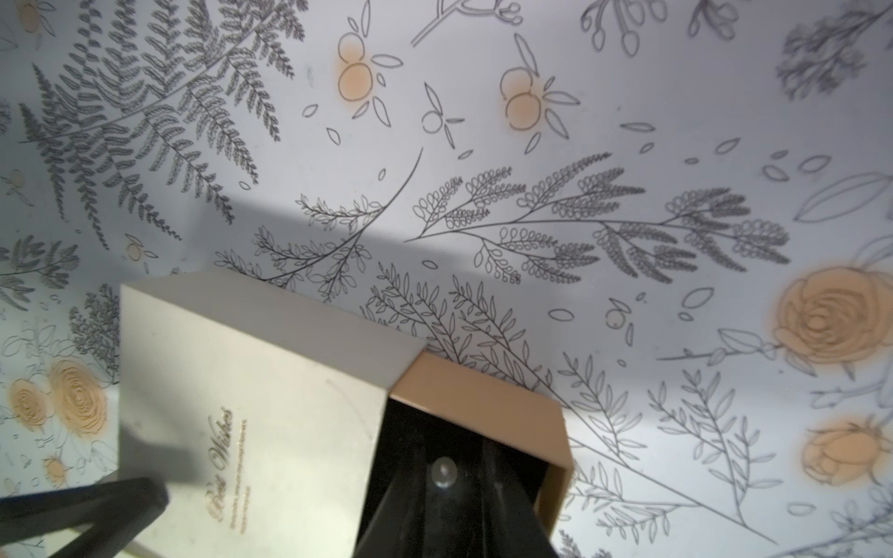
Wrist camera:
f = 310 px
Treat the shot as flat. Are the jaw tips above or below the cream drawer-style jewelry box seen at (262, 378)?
below
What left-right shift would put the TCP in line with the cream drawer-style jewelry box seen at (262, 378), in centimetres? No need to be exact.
left: 6
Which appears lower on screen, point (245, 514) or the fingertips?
point (245, 514)
